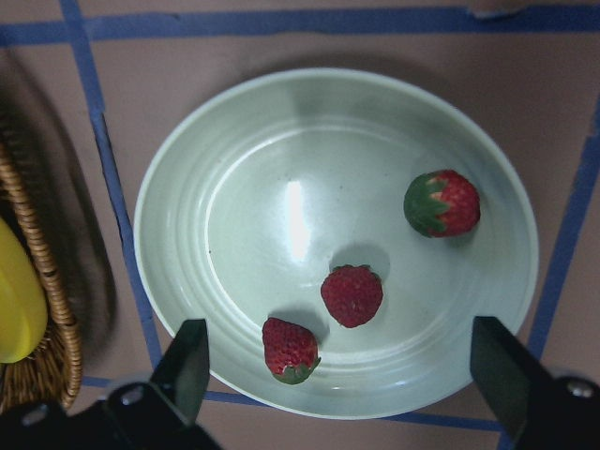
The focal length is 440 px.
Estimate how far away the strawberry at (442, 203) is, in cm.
18.8
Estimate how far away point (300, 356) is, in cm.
24.3
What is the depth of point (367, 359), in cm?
26.0
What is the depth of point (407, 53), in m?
0.186
